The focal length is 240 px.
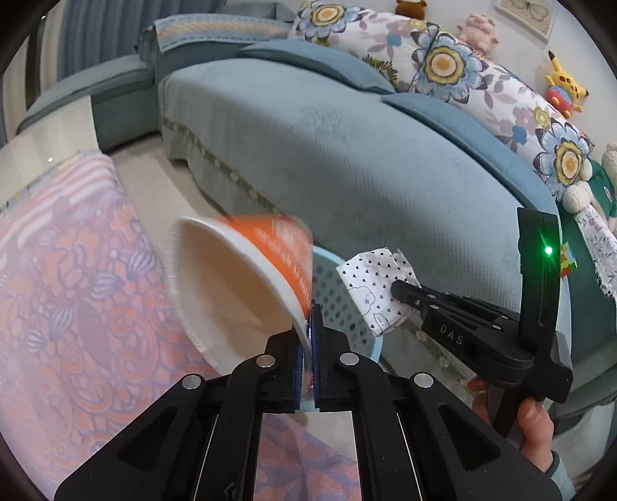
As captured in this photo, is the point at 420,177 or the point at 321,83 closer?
the point at 420,177

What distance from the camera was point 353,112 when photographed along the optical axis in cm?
43.9

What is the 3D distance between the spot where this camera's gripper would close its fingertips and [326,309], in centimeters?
35.0

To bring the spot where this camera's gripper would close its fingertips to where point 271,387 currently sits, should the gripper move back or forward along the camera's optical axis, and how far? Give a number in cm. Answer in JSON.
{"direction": "back", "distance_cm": 6.1}

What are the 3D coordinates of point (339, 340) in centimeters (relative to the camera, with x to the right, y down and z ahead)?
(1.3, 3.5, 9.2)

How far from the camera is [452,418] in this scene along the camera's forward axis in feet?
0.16

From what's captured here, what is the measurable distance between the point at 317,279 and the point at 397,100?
0.54m

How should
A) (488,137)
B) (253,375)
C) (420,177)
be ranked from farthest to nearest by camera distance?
(488,137) → (420,177) → (253,375)

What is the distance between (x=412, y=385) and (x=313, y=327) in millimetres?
49

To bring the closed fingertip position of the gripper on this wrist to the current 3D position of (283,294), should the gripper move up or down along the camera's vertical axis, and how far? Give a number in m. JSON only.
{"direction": "up", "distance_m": 0.020}

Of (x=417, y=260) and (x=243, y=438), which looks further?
(x=417, y=260)

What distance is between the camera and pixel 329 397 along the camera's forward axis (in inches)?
2.57

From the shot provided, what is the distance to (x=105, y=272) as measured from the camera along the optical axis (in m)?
0.14

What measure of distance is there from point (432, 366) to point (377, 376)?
47.7 cm

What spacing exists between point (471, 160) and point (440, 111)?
17.7cm

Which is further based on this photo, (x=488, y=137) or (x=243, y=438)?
(x=488, y=137)

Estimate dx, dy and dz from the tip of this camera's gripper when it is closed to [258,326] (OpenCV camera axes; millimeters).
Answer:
(-29, 7, 2)

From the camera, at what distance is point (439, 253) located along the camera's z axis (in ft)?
1.04

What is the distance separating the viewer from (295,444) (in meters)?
0.12

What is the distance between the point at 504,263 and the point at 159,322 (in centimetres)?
43.8

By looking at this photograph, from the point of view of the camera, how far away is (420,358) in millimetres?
444

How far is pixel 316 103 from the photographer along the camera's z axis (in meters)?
0.43

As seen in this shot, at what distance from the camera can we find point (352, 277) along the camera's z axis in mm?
223

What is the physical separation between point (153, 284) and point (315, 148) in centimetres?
32.4

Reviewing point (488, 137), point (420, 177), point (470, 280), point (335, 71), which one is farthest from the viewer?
point (335, 71)

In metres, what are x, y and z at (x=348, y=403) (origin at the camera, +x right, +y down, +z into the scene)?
(0.013, 0.048, 0.065)

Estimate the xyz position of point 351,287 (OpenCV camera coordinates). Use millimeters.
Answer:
(39, 30, 217)
